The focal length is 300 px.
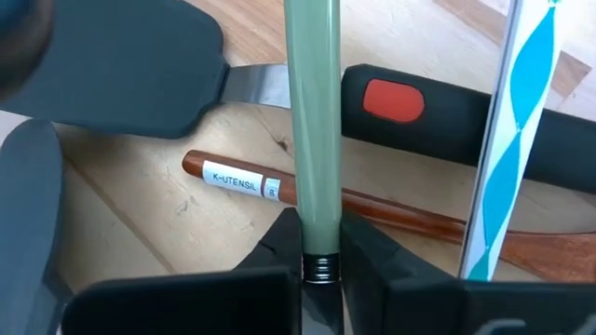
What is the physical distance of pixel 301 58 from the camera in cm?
8.0

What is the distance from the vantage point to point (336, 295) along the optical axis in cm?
9.1

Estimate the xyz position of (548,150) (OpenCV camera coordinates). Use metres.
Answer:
(0.080, -0.007, 0.097)

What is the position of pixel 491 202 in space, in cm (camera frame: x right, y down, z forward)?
(5.7, 0.9, 8.9)

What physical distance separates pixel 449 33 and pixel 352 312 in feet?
0.383

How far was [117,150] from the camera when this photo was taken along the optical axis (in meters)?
0.146

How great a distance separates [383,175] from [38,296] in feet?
0.414

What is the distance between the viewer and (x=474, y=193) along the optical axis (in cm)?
9.4

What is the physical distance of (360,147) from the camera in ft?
0.415

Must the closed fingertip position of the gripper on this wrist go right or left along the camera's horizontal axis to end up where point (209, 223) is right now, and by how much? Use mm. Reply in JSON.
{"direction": "left", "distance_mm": 50}

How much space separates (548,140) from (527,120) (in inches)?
0.69

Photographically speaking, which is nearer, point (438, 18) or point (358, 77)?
point (358, 77)

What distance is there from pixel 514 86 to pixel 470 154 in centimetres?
2.4

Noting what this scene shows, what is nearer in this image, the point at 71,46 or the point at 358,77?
the point at 358,77

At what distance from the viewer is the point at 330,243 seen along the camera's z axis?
91 millimetres

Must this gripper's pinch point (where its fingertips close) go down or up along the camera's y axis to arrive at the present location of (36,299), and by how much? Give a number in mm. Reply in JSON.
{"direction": "down", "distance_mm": 22}

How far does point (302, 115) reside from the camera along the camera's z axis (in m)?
0.083

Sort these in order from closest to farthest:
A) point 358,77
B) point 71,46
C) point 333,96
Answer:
point 333,96
point 358,77
point 71,46

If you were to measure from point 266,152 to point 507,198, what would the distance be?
0.090 metres

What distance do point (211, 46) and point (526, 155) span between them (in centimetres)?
12.7

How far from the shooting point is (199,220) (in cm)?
13.5

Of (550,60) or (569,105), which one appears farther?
(569,105)

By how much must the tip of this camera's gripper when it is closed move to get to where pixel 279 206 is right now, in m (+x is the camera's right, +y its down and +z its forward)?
(-0.019, -0.004, 0.020)

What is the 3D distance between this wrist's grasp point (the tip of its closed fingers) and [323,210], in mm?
23

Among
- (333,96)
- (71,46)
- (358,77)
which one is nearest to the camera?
(333,96)

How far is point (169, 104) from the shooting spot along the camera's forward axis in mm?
132

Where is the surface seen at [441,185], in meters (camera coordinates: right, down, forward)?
(0.057, 0.006, 0.120)
